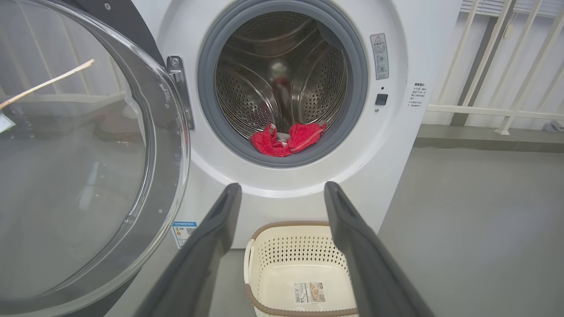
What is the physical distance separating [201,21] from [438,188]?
1.076 m

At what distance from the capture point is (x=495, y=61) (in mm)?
1157

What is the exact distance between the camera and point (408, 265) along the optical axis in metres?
0.594

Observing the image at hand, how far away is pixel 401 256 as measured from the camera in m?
0.624

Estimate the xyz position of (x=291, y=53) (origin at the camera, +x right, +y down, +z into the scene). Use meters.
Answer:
(0.029, -0.312, 0.656)

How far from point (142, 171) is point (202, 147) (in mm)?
161

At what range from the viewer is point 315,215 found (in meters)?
0.556

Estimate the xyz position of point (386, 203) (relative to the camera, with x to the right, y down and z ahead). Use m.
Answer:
(0.267, 0.126, 0.544)

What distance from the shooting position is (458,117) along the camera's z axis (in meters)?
1.436

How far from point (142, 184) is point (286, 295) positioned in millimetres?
431

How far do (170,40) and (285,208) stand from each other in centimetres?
43.0

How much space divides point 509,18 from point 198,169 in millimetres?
1655

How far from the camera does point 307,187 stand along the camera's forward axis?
530 mm

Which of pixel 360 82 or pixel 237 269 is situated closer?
pixel 360 82

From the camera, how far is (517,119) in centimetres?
127.8

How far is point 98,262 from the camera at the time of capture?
10.18 inches

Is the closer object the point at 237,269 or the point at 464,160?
the point at 237,269

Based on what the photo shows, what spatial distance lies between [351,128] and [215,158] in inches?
12.07

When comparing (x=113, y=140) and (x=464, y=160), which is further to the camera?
(x=464, y=160)

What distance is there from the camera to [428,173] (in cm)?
103.8

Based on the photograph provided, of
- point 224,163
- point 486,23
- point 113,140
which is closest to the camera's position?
point 113,140

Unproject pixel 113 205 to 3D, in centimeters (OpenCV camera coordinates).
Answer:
(-23.3, 7.1, 28.9)

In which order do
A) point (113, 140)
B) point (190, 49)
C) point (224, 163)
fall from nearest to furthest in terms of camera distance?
point (113, 140), point (190, 49), point (224, 163)
